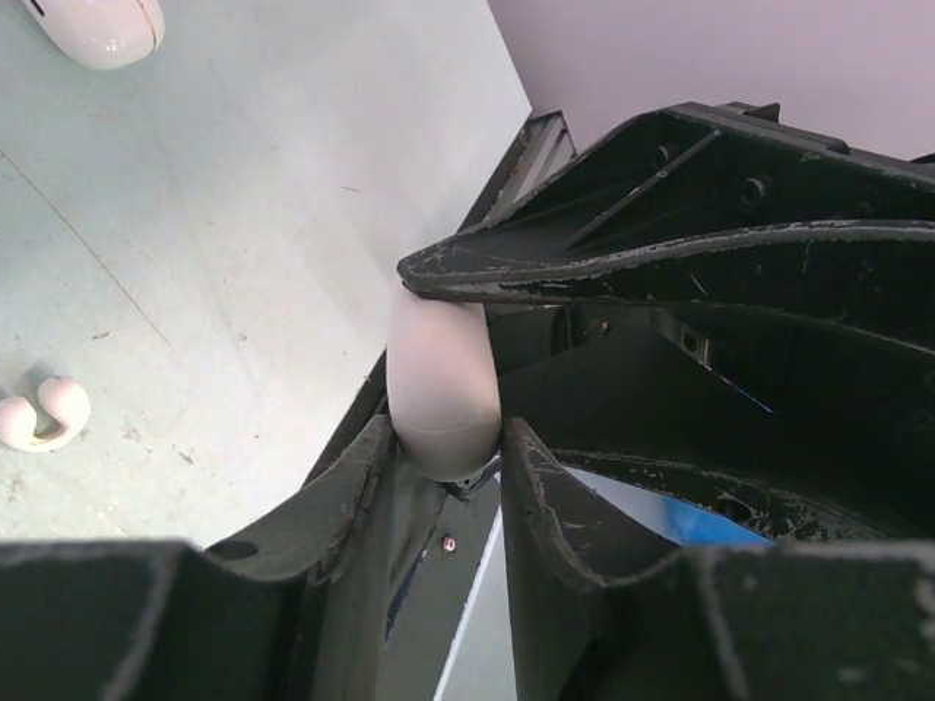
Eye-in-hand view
The closed white case measures 0.9in across.
From one end to the other, the closed white case is roughly 1.5in.
Seen from the camera, the closed white case lies at a depth of 5.1in.
